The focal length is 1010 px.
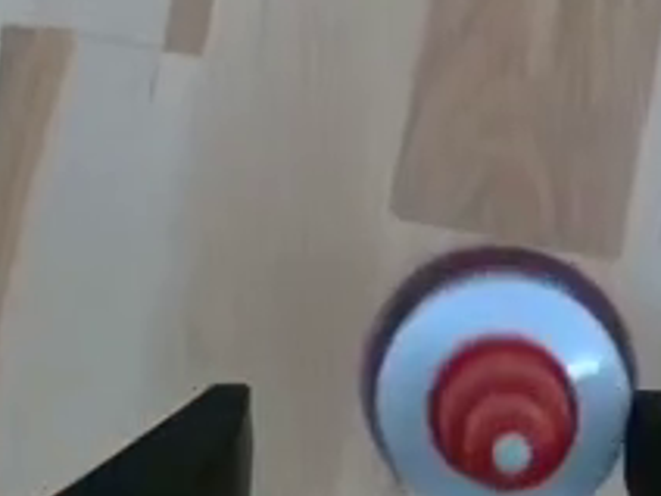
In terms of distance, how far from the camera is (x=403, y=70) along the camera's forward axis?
0.668 ft

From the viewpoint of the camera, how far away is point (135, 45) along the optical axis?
8.31 inches

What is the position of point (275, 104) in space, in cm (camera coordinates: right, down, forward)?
(-1.1, -2.9, 20.7)

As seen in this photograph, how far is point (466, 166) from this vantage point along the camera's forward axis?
0.202 metres

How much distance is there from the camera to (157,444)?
0.089 meters

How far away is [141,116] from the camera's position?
21.1cm

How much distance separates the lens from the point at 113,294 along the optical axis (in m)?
0.211

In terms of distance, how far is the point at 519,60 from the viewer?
201 mm

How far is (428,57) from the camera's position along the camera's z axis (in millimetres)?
203

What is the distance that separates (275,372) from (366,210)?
0.038m

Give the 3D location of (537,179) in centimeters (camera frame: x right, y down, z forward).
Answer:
(4.1, -1.3, 20.0)

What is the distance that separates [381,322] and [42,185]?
0.077 meters

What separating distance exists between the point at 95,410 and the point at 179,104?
0.215ft

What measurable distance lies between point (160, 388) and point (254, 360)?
0.021 m

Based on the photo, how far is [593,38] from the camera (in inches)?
7.82

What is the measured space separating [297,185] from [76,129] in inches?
1.90

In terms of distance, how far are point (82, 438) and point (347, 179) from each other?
7.7cm

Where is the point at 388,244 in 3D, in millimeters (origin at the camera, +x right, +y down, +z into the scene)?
(12, -1, 203)
